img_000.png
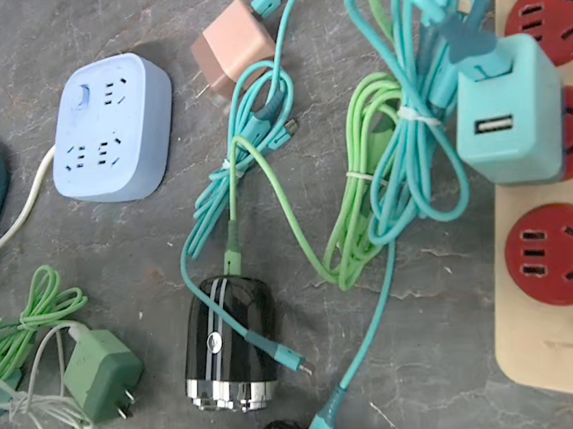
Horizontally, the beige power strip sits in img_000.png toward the right.
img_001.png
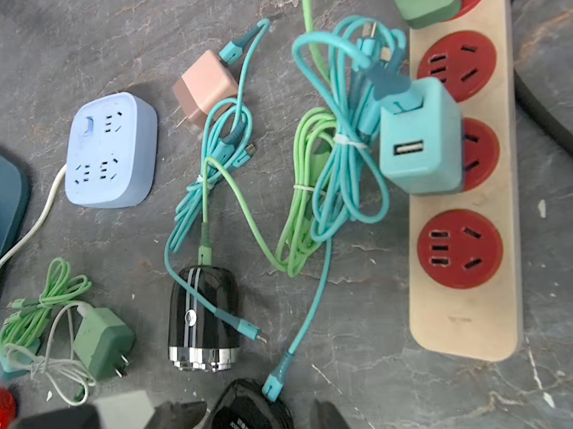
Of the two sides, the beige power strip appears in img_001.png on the right.
